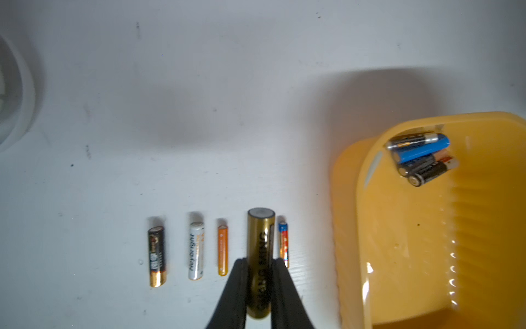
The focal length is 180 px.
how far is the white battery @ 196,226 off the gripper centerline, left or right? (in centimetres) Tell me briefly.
Best guess: 6.1 cm left.
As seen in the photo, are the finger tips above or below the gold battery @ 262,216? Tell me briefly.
The finger tips appear below the gold battery @ 262,216 in the photo.
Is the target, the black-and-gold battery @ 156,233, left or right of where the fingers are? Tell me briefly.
Left, as far as I can tell.
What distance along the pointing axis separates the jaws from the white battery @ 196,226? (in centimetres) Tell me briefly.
6.6 cm along the approach axis.
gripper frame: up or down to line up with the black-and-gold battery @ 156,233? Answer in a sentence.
Move down.
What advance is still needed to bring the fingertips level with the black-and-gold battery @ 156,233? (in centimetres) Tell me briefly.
6.0 cm from the fingertips.
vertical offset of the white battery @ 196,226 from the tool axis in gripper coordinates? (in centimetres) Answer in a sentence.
It's 4.1 cm down in the gripper's frame.
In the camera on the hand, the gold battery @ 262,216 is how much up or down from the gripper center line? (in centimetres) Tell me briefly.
A correction of 3.2 cm up.
